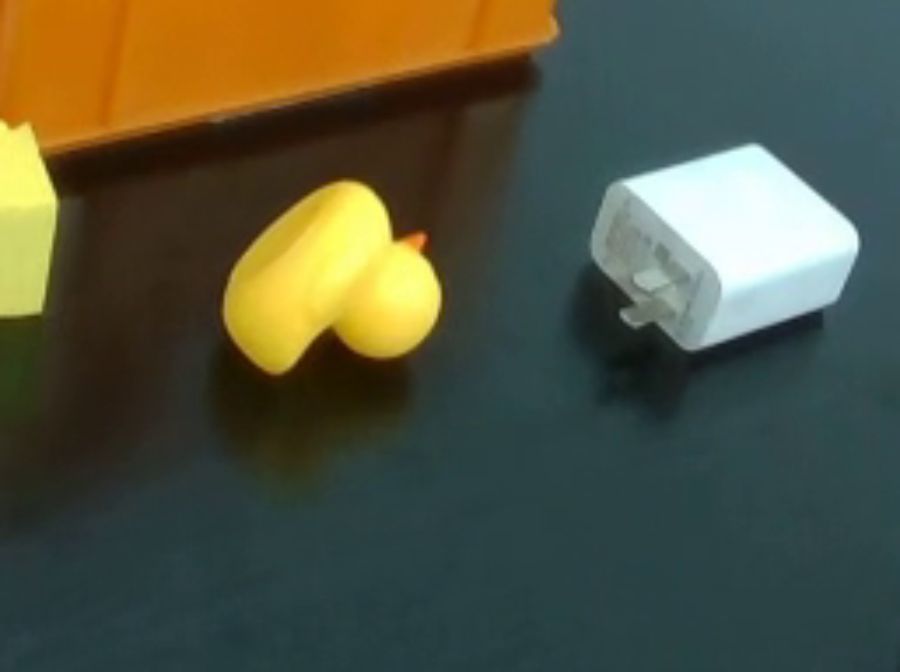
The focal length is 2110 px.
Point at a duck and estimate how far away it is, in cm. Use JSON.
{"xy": [327, 267], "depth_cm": 52.0}
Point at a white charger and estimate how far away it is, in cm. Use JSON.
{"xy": [719, 243], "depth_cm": 55.7}
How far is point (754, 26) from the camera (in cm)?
70.7
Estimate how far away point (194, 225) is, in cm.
57.4
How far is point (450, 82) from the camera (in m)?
0.651
